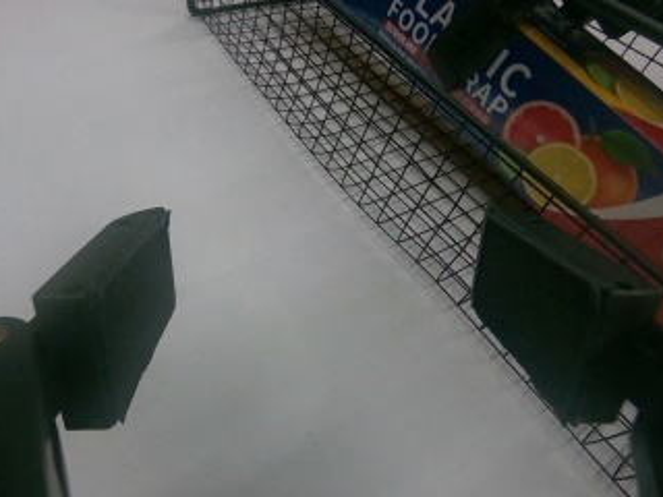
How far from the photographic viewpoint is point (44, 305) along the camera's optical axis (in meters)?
0.066

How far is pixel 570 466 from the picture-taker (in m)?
0.170

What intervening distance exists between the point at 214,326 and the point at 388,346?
0.071 meters

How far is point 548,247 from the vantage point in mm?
87

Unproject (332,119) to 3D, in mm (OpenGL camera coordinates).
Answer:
(0, 79, -274)

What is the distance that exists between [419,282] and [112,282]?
0.158 m

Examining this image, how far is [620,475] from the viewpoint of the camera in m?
0.172

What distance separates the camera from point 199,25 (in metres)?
0.316

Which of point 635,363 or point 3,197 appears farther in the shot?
point 3,197

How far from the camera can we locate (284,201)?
224 mm

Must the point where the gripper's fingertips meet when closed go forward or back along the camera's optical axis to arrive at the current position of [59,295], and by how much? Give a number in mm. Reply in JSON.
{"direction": "back", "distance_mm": 42}

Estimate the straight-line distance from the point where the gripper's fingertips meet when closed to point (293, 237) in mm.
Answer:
105

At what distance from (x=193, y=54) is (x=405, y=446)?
0.265 meters

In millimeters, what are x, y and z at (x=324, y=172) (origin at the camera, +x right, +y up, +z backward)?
(-4, 41, -244)

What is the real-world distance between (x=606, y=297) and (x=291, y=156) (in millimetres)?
193

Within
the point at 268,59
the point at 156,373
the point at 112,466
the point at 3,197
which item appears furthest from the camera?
the point at 268,59

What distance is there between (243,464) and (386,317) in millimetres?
83

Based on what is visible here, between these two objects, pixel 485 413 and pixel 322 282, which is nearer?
pixel 485 413

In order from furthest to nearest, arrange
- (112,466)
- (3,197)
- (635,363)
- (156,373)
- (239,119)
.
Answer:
1. (239,119)
2. (3,197)
3. (156,373)
4. (112,466)
5. (635,363)

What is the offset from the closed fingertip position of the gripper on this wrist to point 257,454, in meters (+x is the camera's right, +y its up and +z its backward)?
(-0.021, -0.074, -0.041)

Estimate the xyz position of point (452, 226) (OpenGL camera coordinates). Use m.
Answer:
(0.062, 0.011, -0.237)

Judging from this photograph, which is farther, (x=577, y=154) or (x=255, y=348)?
(x=577, y=154)

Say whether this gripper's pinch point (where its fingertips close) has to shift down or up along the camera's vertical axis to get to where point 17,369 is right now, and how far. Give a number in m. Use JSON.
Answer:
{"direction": "down", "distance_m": 0.021}

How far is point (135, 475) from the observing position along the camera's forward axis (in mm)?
137

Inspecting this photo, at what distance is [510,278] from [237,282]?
121 mm

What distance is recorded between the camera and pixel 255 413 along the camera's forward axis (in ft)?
0.516

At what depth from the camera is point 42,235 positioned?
0.182m
